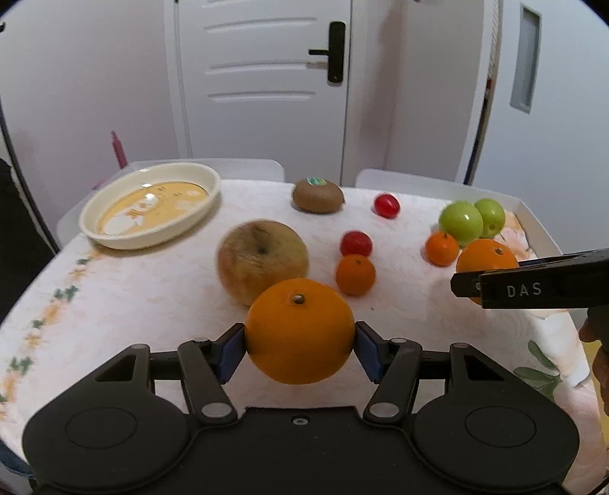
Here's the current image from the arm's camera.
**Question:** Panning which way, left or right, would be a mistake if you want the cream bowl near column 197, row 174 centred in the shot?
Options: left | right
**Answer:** right

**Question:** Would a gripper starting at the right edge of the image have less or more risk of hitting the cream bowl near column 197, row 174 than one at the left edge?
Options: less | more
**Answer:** less

